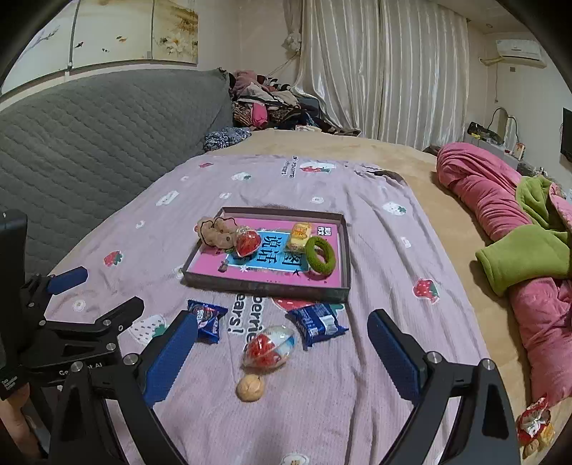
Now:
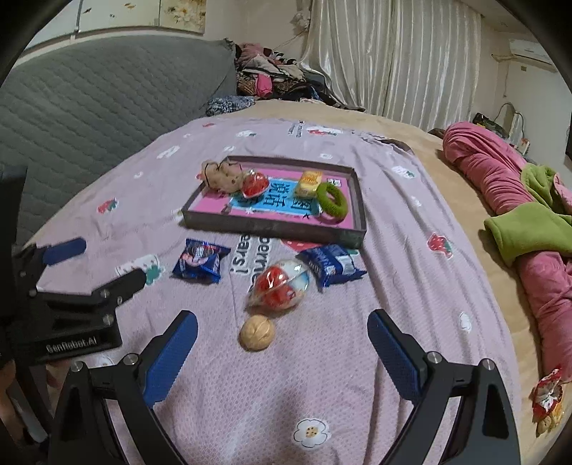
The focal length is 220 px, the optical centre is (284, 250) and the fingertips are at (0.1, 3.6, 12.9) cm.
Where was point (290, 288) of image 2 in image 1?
[276, 354]
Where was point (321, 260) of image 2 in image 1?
[306, 322]
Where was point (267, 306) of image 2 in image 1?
[258, 367]
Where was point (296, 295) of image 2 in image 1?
[282, 358]
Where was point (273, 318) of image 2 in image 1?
[264, 374]
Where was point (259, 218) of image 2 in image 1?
[252, 280]
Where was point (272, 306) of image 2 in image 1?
[262, 367]
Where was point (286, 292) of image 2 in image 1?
[272, 357]
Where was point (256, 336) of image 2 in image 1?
[249, 391]
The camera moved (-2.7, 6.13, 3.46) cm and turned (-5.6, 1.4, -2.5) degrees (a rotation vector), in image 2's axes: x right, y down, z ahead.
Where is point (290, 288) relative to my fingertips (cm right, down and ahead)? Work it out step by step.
Match in image 1: (276, 354)
Lens distortion: too large to triangulate
Depth ≈ 22.1 cm
Right of the camera = (x - centre x) × depth / focal length = (290 - 284) × 22.1 / 220 = 0.6 cm
Down from the camera = (y - centre y) × depth / focal length = (288 - 250) × 22.1 / 220 = 3.8 cm
Offset = (right, down, depth) - fingertips = (0.6, 3.8, 22.1) - (0.1, 3.6, 12.9) = (0.5, 0.2, 9.2) cm
If I closed now, would that point be between the fingertips? no
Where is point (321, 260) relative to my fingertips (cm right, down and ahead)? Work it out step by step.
Match in image 1: (306, 322)
Lens distortion: too large to triangulate
Depth ≈ 27.7 cm
Right of the camera = (x - centre x) × depth / focal length = (321 - 284) × 27.7 / 220 = 4.7 cm
Down from the camera = (y - centre y) × depth / focal length = (260 - 250) × 27.7 / 220 = 1.3 cm
Offset = (right, down, depth) - fingertips = (4.7, 1.3, 27.7) - (0.1, 3.6, 12.9) = (4.6, -2.3, 14.8) cm
If I closed now, would that point be between the fingertips? no
